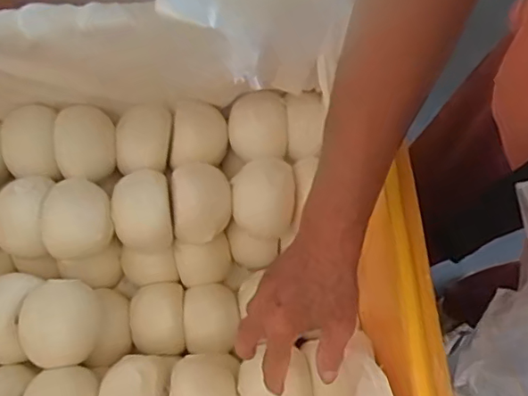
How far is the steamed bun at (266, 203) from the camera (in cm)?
59.8
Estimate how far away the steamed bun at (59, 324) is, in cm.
56.7
